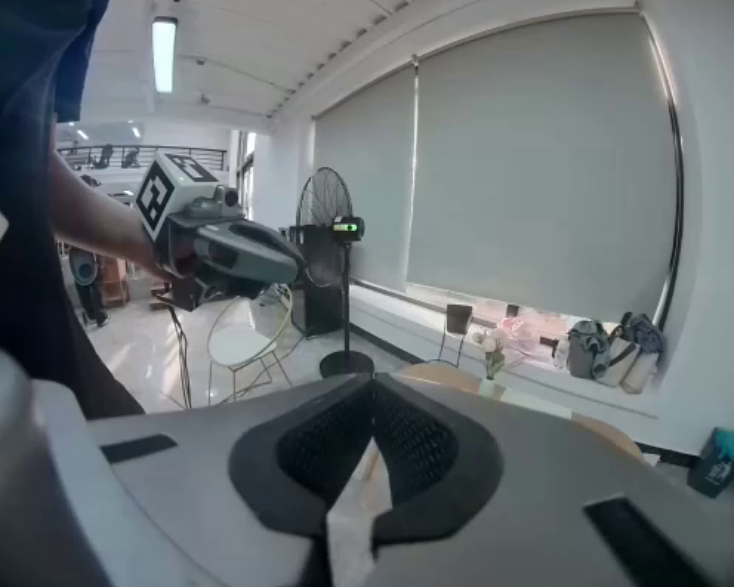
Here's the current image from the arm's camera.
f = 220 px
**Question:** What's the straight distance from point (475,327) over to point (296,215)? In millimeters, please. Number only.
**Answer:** 2492

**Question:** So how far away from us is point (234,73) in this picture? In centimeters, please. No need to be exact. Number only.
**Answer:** 161

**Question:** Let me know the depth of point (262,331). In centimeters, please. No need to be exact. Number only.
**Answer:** 215

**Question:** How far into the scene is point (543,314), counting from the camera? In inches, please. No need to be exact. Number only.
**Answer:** 53

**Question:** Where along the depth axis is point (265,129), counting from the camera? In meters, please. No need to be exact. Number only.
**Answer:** 3.02

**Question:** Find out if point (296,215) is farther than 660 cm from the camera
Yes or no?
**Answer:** no

